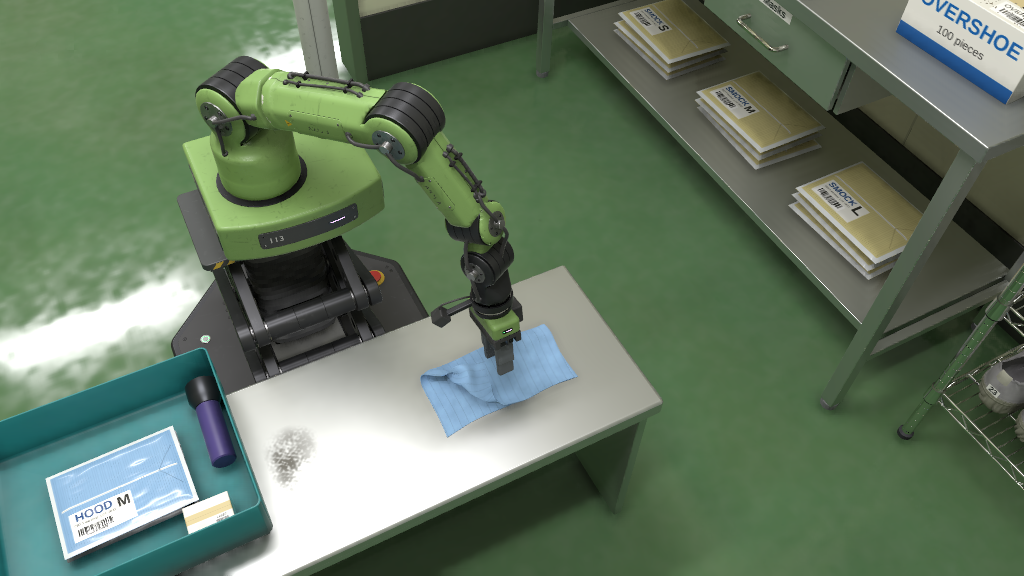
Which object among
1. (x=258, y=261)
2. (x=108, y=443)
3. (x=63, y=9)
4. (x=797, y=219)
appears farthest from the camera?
(x=63, y=9)

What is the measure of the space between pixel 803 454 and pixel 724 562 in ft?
1.107

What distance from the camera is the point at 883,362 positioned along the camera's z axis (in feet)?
6.918

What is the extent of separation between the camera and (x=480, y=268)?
127.3 centimetres

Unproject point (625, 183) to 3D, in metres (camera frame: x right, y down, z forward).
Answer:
(0.333, -0.307, 2.495)

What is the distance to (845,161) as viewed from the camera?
7.479 feet

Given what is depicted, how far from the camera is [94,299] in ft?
7.140

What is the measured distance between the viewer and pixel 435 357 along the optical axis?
1542 millimetres

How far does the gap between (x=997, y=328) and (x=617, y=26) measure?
1350mm

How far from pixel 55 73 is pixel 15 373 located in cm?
119.8

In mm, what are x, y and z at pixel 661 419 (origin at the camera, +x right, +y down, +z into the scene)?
(350, 308, 1990)

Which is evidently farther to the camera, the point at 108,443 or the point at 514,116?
the point at 514,116

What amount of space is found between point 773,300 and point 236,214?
1.421m

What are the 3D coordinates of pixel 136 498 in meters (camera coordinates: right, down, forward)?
(-0.581, 0.326, 1.315)

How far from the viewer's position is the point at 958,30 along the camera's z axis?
1423mm

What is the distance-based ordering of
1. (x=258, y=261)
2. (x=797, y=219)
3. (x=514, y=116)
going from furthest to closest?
1. (x=514, y=116)
2. (x=797, y=219)
3. (x=258, y=261)

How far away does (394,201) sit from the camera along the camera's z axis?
7.958 feet

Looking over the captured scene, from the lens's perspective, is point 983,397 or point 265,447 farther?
point 983,397

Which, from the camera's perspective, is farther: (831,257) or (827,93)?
(831,257)

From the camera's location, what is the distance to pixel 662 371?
2076 mm

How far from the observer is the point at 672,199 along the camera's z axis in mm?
2457

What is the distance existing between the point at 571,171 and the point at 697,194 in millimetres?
374

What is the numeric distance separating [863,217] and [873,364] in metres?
0.370
